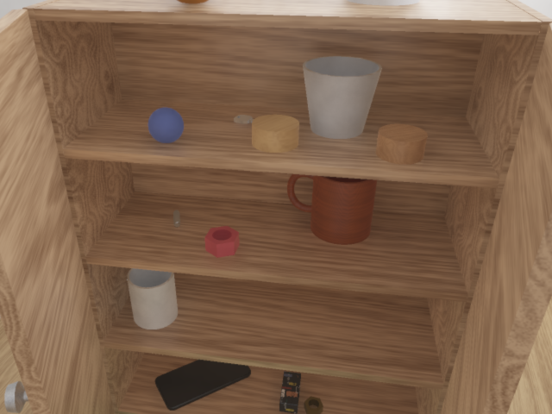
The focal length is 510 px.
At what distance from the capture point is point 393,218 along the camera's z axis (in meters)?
0.724

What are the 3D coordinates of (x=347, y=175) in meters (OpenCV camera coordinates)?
(0.073, -0.033, 0.529)

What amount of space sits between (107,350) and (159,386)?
134 mm

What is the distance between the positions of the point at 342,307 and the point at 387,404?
0.576ft

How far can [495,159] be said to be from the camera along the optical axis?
52.8cm

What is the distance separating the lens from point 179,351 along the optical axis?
2.279ft

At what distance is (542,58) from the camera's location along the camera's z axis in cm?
43.4

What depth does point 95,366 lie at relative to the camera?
657 mm

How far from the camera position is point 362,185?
2.050 feet

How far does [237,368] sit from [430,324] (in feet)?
1.053

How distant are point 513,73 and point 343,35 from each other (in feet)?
0.692

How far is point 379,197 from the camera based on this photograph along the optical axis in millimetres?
732

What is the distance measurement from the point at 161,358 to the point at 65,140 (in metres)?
0.463

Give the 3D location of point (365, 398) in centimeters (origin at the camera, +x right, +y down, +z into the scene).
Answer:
(14.2, 30.4, 81.6)

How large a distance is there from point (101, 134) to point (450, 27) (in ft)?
1.285

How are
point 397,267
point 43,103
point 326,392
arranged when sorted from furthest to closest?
1. point 326,392
2. point 397,267
3. point 43,103

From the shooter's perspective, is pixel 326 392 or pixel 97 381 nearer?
pixel 97 381

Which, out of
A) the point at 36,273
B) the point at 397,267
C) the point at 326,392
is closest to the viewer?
the point at 36,273

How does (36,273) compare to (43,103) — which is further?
(43,103)

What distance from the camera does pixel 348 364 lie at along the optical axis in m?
0.684

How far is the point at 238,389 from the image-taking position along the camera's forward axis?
0.823 metres

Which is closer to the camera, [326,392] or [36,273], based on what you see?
[36,273]

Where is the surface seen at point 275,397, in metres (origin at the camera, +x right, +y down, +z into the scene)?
(-0.001, 0.303, 0.812)
